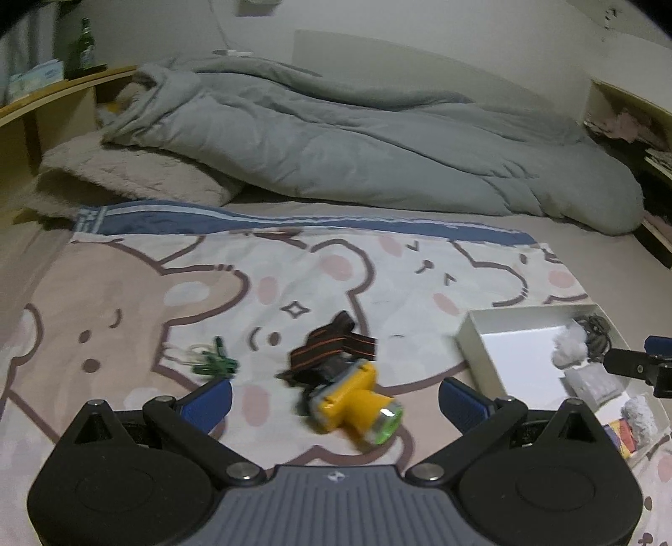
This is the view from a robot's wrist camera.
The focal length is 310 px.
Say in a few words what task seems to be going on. Sorting small items into a box
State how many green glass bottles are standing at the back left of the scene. There is one green glass bottle.
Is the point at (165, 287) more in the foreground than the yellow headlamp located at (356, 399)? no
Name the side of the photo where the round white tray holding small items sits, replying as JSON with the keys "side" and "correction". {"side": "right", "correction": "The white tray is rectangular, not round."}
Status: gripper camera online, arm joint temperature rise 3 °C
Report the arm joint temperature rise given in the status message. The arm joint temperature rise is 3 °C.
